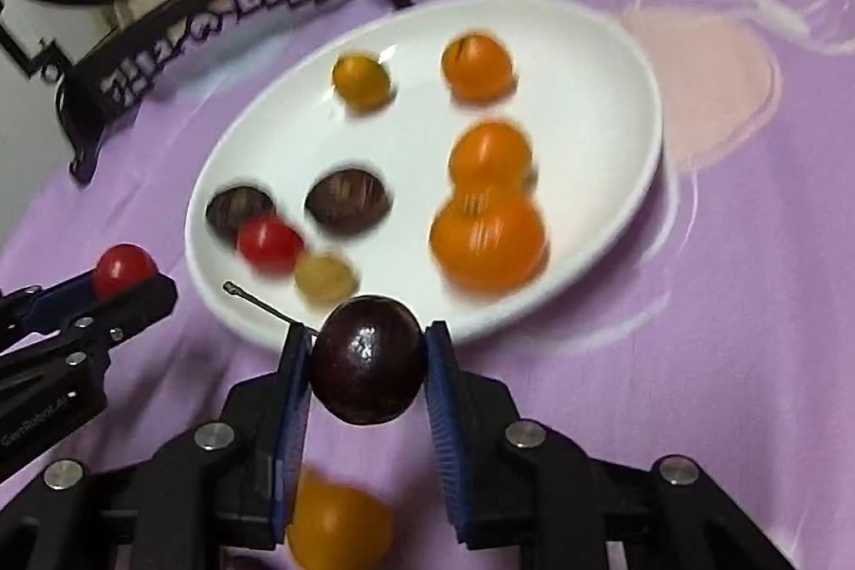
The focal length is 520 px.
I'd like to know the width of the orange near (487, 238).
Answer: About 4.4 centimeters.
Order the orange near (487, 238) and the white plate near (584, 102) by distance to the camera: which is closest?
Answer: The orange.
Checking: how far is the white plate near (584, 102) from the orange near (487, 238)?
Answer: About 11.7 centimeters.
